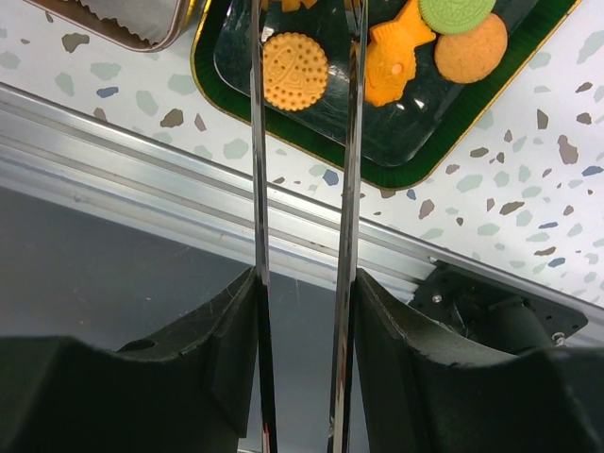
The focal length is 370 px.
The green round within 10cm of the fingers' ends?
No.
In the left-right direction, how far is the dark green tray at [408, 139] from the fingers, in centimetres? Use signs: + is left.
-7.5
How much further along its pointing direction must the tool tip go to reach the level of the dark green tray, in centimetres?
14.9
